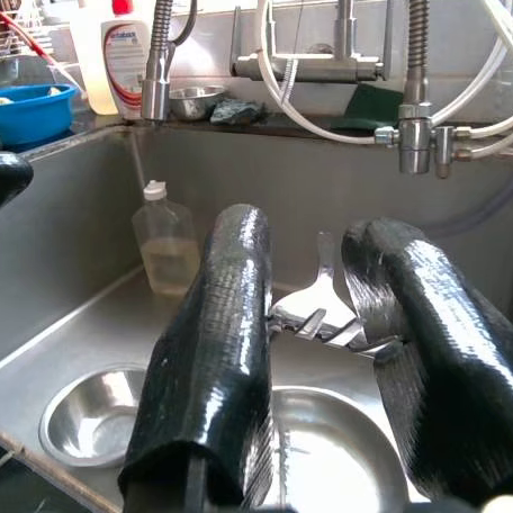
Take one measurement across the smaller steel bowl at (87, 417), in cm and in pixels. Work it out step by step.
Real size: about 9.7 cm
Edge pixels: (77, 466), (98, 373)
Size in pixels = sqrt((98 - 77)^2 + (466 - 373)^2) = 95 px
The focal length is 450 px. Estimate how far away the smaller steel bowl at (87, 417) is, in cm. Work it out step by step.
Distance = focal length * real size / size in pixels = 450 * 9.7 / 95 = 45.9 cm
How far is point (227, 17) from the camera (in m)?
0.587
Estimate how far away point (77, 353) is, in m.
0.562
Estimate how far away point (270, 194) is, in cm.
57.9
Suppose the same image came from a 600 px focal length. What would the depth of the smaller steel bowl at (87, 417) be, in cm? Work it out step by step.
Distance = focal length * real size / size in pixels = 600 * 9.7 / 95 = 61.3 cm
